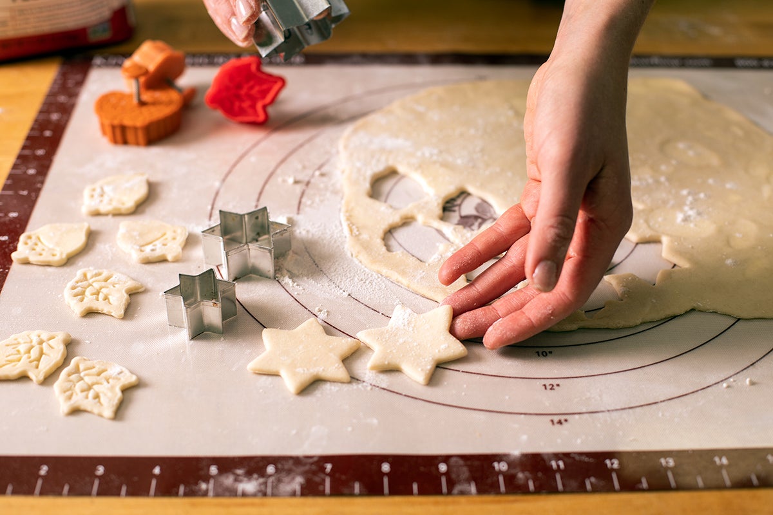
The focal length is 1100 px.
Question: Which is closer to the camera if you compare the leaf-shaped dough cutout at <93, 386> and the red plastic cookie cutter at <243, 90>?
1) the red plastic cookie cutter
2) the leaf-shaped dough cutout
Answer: 2) the leaf-shaped dough cutout

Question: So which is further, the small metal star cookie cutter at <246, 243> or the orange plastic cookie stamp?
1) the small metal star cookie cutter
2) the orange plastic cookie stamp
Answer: 2) the orange plastic cookie stamp

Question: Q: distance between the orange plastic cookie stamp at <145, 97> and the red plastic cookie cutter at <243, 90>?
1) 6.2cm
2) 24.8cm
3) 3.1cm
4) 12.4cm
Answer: 1) 6.2cm

